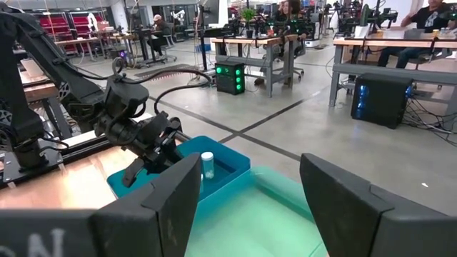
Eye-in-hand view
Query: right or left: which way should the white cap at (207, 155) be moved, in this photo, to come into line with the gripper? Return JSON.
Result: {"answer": "right"}
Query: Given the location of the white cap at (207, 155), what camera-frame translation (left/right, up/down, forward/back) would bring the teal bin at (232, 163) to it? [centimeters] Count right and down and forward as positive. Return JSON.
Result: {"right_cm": -5.8, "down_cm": -2.0, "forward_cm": -1.3}
